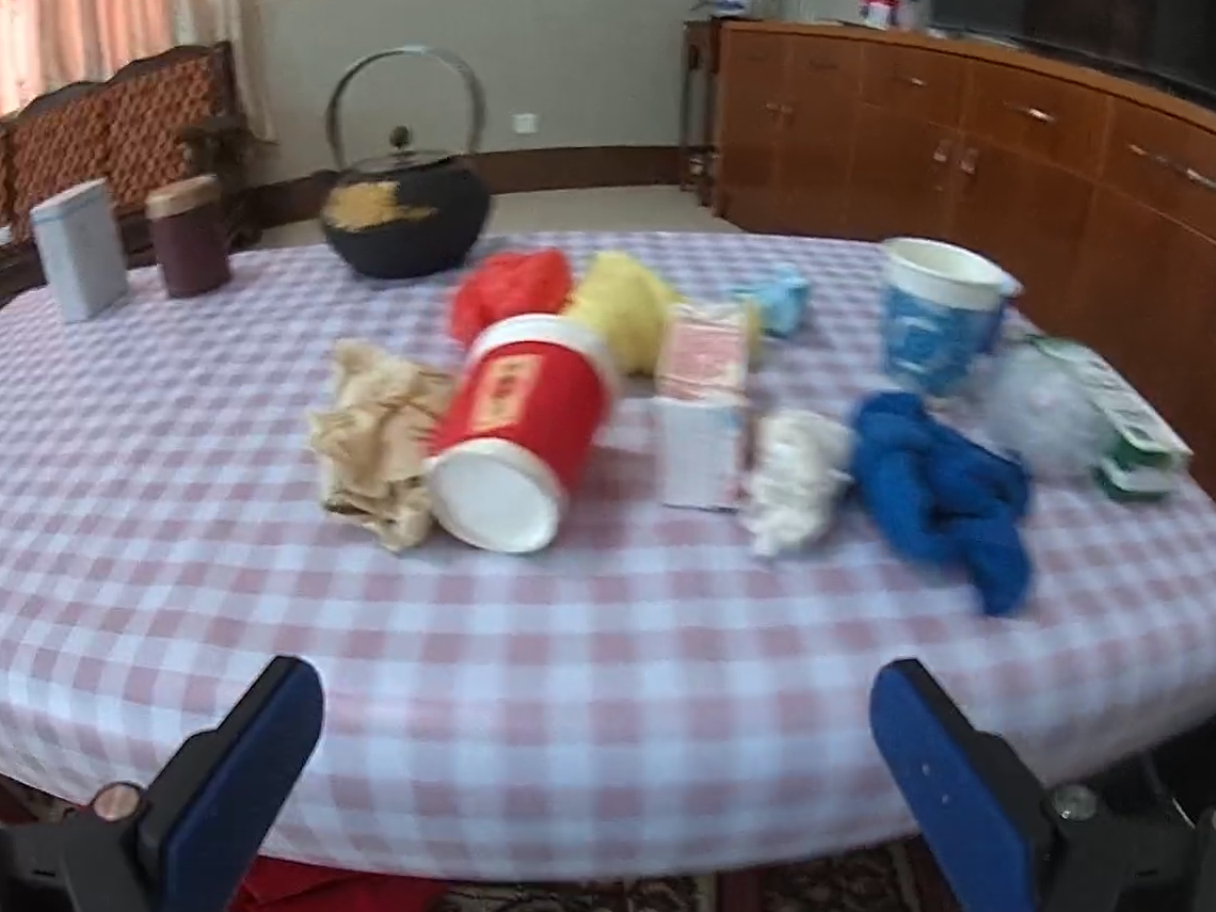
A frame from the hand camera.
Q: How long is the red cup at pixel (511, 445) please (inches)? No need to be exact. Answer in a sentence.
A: The maximum extent of the red cup at pixel (511, 445) is roughly 4in.
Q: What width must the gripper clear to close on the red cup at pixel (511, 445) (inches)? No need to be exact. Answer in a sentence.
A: The red cup at pixel (511, 445) measures 2in across.
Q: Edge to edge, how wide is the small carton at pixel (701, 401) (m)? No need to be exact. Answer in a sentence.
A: The estimated width of the small carton at pixel (701, 401) is 0.04m.
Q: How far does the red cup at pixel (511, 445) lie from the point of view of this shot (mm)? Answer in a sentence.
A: The red cup at pixel (511, 445) lies at roughly 227mm from the camera.
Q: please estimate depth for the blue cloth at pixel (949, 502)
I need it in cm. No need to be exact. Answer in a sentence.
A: The distance between the lens and the blue cloth at pixel (949, 502) is 23cm.
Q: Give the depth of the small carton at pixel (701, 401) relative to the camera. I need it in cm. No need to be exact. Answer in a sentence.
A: In camera coordinates, the small carton at pixel (701, 401) has a depth of 25cm.
